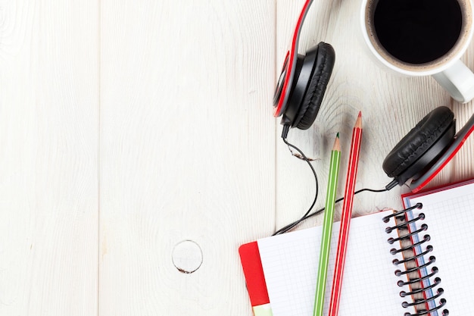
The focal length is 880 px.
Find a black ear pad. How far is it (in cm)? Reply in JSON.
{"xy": [309, 86], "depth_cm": 69.6}
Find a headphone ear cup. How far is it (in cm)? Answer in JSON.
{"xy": [316, 86], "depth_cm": 69.5}
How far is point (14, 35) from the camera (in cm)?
75.3
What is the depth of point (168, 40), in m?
0.753
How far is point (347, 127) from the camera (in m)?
0.754
